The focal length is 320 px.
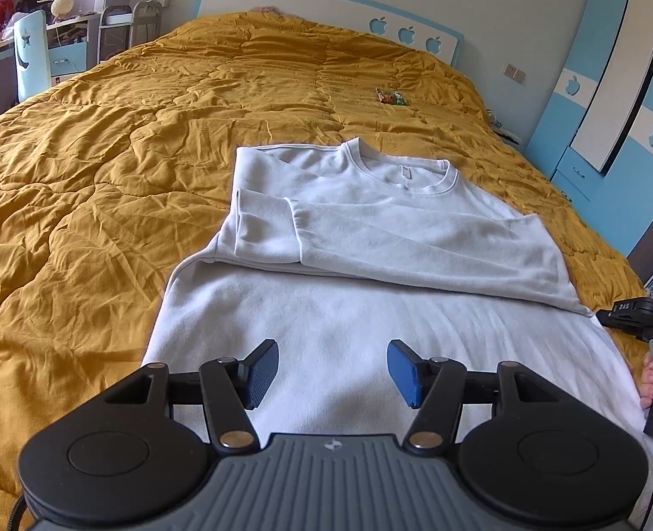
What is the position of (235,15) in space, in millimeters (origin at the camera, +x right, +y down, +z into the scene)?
(-437, -1190, 1145)

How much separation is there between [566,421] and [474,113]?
63.43 inches

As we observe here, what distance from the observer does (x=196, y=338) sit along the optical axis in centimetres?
18.7

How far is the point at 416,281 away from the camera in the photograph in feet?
0.915

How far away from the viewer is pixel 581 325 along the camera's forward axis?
0.965 feet

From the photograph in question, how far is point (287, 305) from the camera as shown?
0.768ft

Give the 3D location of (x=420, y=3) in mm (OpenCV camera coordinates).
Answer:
(542, -1538, 1361)

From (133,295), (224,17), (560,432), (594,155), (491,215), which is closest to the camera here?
(560,432)

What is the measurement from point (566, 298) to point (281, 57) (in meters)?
1.348

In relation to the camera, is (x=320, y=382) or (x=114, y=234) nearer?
(x=320, y=382)

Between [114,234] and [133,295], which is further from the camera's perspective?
[114,234]

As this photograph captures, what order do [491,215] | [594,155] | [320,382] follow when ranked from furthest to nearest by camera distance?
[594,155]
[491,215]
[320,382]

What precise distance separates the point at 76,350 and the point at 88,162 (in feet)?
0.930

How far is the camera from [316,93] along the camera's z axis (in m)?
0.812

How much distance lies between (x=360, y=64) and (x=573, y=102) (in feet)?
4.935

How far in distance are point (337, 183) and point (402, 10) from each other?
175.0cm

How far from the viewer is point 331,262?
277 mm

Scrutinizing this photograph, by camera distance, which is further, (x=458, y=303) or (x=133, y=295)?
(x=458, y=303)

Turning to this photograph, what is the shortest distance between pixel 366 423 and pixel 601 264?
634mm

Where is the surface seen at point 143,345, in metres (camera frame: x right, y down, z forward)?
(-0.123, 0.053, 0.187)

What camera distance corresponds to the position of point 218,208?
328mm

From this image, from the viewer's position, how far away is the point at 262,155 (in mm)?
407

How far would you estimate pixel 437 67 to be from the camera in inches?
55.22
